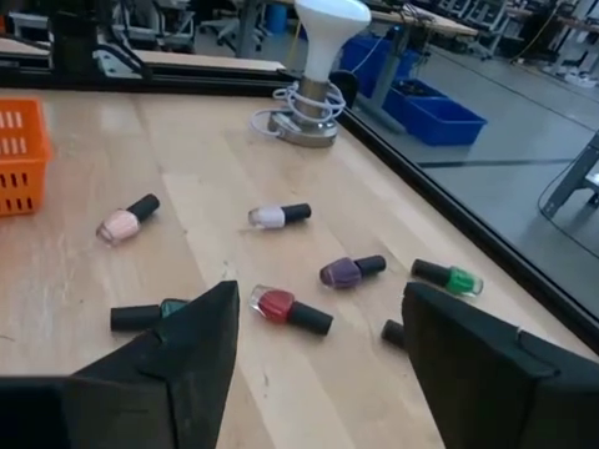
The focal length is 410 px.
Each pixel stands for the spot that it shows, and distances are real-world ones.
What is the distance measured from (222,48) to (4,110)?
3.195 metres

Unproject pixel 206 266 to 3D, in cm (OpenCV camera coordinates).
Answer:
(-7.5, 3.4, 32.3)

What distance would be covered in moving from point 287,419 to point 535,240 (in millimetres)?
2360

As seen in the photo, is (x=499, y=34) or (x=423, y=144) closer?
(x=423, y=144)

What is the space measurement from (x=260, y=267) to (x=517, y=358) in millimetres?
280

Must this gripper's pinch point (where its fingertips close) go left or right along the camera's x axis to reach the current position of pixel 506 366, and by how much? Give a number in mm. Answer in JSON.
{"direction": "right", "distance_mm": 28}

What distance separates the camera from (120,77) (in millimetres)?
527

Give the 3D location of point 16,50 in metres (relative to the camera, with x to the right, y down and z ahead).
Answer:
(-0.384, -0.237, 0.524)

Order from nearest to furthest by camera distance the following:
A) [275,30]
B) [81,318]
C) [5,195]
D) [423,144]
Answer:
1. [81,318]
2. [5,195]
3. [423,144]
4. [275,30]

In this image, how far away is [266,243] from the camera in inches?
14.26

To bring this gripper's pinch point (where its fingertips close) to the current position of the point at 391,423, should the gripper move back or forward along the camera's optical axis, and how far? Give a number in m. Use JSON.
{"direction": "forward", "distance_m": 0.146}

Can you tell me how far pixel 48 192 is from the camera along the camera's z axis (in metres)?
0.343

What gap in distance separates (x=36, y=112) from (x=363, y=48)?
300.8cm

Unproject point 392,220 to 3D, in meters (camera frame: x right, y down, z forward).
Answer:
(0.101, -0.005, 0.446)

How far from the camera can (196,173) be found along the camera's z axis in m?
0.424

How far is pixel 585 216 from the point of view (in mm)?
2618

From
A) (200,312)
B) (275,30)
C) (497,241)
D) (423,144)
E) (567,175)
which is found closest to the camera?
(200,312)

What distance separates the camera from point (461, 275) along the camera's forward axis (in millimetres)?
369

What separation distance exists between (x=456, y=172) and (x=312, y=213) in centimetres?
247.9

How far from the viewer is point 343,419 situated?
0.818 ft

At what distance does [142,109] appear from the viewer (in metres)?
0.515

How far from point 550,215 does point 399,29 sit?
1.543m

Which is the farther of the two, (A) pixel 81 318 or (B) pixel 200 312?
(A) pixel 81 318

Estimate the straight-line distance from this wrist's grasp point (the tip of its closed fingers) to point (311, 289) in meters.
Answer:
0.224

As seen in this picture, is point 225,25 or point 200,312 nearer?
point 200,312

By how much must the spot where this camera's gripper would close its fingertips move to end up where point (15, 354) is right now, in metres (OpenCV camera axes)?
(-0.172, 0.058, 0.117)

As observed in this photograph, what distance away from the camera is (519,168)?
2992 millimetres
